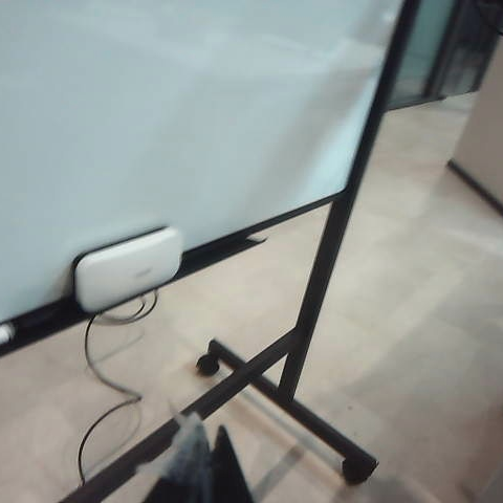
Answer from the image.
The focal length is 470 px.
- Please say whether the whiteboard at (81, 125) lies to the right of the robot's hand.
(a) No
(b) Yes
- a
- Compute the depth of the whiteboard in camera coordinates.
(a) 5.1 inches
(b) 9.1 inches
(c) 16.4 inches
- c
